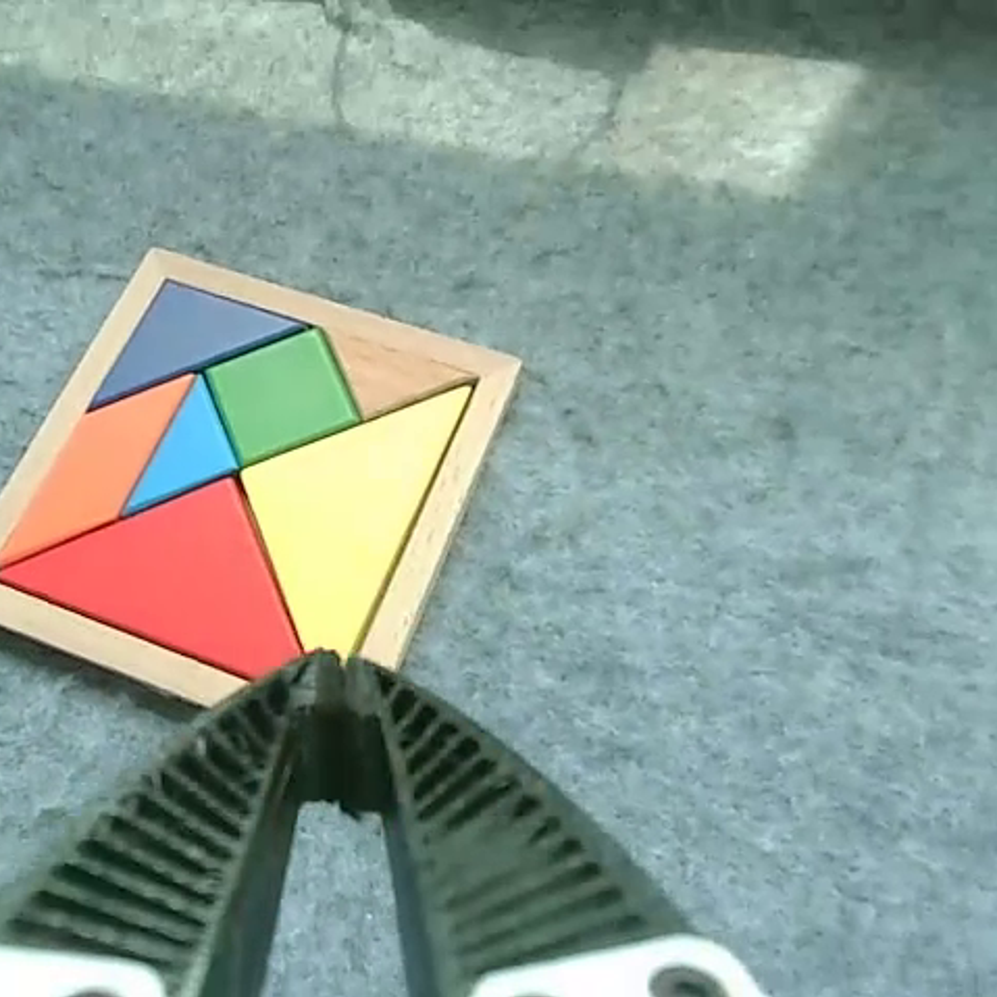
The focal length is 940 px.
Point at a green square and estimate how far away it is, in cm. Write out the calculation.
Location: (277, 394)
Endpoints: (223, 418), (341, 372)
Size in the image = √((341 - 223)² + (418 - 372)²) = 127 px
Actual size ≈ 3.6 cm
Depth = focal length × actual size / size in the image = 940 × 3.6 / 127 = 26.6 cm
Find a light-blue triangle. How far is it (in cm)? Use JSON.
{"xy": [196, 450], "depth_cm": 26.1}
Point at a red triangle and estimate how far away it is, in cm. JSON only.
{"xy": [161, 583], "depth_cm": 24.5}
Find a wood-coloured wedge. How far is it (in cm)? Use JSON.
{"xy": [402, 371], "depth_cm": 26.7}
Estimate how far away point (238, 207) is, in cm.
30.6
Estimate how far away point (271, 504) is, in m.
0.252
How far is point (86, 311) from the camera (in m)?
0.294
